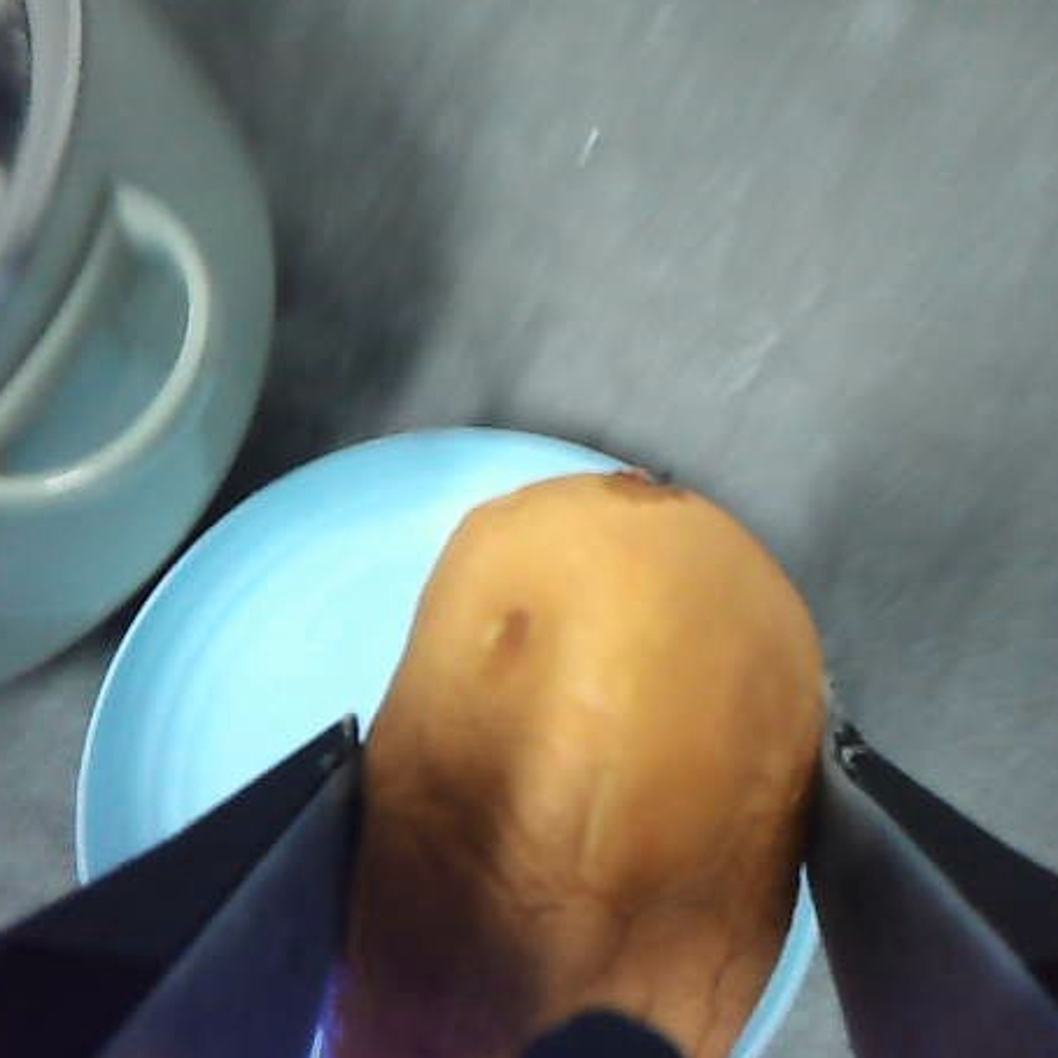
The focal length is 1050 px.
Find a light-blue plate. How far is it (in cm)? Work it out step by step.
Location: (269, 637)
Endpoints: (78, 846), (479, 430)
Apparent size = √((479 - 78)² + (846 - 430)²) = 578 px
Real size ≈ 15.6 cm
Distance = focal length × real size / apparent size = 1050 × 15.6 / 578 = 28.3 cm
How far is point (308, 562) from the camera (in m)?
0.31
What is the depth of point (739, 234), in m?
0.34
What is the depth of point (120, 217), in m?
0.23
